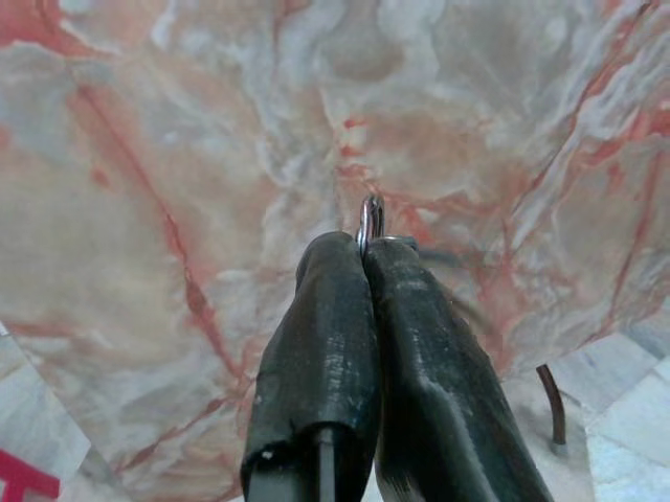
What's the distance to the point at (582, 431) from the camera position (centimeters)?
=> 85.3 cm from the camera.
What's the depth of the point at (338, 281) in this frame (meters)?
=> Somewhere near 0.068 m.
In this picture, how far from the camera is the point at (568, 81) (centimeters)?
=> Somewhere near 38.9 cm.
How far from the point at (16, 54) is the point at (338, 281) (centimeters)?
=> Around 26.8 cm, point to point.
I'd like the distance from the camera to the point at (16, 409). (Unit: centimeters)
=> It's 96.2 cm away.
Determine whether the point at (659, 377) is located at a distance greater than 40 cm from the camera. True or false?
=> True
